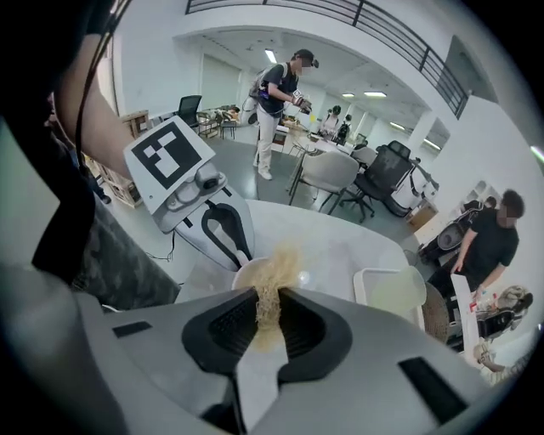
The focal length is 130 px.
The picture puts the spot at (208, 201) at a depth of fifteen centimetres.
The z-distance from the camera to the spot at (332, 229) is thirty-five centimetres.
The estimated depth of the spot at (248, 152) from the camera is two hundred twenty-seven centimetres.
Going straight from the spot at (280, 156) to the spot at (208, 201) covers two hundred fifty-four centimetres.
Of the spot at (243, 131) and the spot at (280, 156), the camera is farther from the spot at (243, 131).
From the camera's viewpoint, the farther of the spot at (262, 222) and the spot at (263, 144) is the spot at (263, 144).
